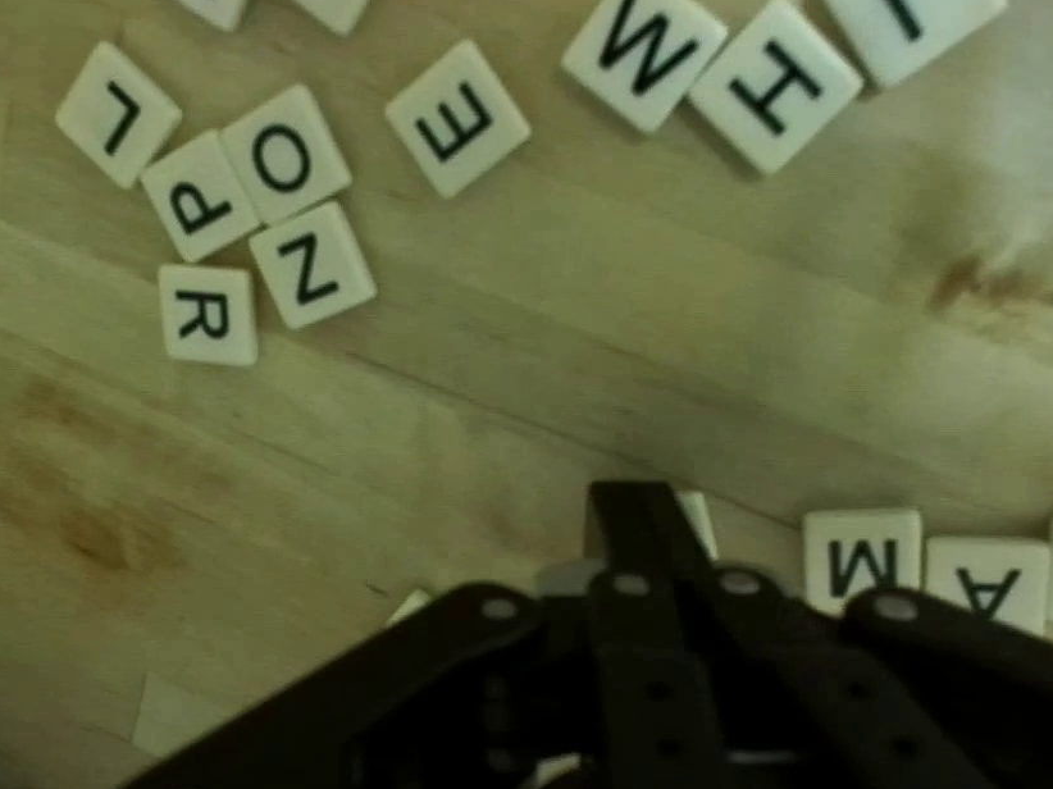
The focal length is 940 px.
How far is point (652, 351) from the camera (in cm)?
16.5
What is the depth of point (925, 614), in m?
0.118
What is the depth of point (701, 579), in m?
0.130
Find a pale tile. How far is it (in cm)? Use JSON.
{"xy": [121, 114], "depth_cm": 17.2}
